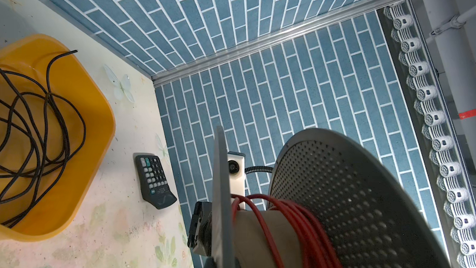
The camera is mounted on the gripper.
**Question:** Distance between the black calculator at (155,188) and the yellow bin at (27,56) please
[mm]
**Answer:** 355 mm

**Question:** I'm curious how long the black calculator is. [mm]
**Answer:** 146 mm

**Question:** Looking at this photo, what's the depth of the yellow bin? [mm]
**Answer:** 281 mm

